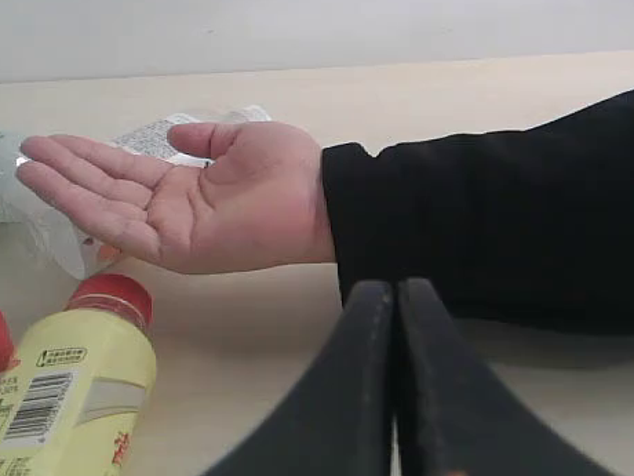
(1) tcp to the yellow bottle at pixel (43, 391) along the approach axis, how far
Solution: 12.2 cm
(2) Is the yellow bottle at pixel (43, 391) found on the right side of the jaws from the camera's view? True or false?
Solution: false
